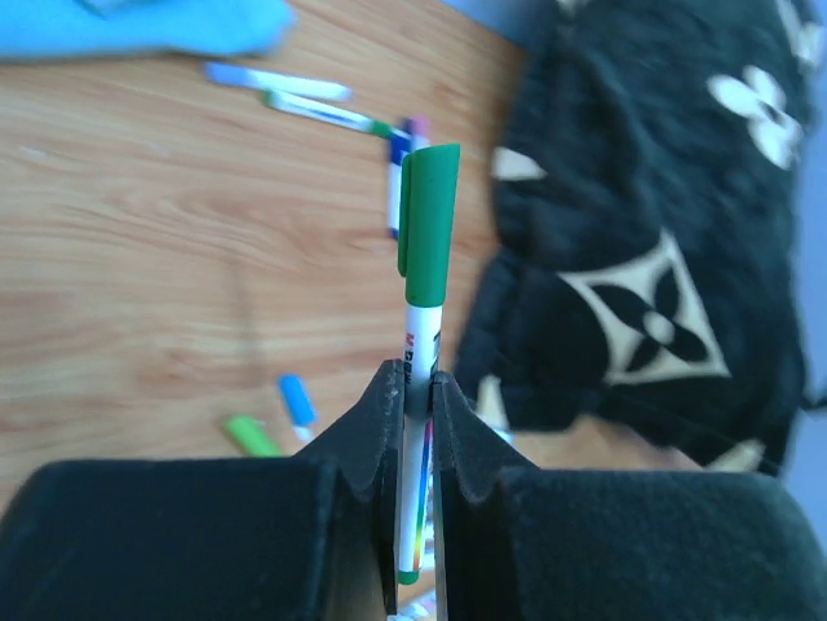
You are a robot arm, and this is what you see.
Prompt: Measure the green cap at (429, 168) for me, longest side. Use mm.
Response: I'd say 39 millimeters.

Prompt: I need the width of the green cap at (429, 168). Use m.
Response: Looks like 0.013 meters.

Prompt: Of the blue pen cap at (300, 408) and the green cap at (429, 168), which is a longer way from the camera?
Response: Probably the blue pen cap.

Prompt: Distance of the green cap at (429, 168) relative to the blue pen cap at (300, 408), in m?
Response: Just about 0.218 meters.

